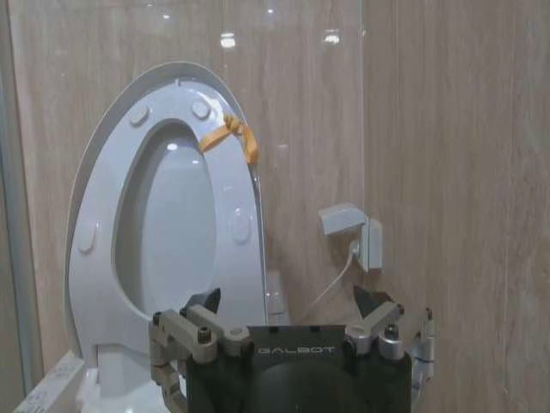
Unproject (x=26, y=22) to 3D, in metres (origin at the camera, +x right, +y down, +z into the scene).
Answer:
(-0.725, -0.408, 0.799)

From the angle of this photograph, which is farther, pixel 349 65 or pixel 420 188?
pixel 349 65

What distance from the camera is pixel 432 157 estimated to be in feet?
1.451

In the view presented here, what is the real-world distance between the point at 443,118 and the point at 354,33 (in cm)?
46.5

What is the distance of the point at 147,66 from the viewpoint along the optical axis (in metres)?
0.794

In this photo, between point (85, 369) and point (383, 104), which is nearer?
point (85, 369)

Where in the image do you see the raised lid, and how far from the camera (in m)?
[167,231], 0.557 m

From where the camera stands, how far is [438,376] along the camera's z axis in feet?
1.414

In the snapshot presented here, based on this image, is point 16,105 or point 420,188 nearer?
point 420,188

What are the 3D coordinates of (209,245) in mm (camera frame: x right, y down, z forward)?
(-135, 50, 549)

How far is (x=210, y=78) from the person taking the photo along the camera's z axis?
22.01 inches

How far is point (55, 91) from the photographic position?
0.805 m

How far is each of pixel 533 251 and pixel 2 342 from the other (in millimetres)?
1172

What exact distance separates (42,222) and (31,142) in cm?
17.9

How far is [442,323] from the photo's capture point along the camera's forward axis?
42.0 cm

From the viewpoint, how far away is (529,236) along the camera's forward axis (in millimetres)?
272

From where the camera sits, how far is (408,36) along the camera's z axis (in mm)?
517

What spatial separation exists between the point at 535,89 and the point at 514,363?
209mm
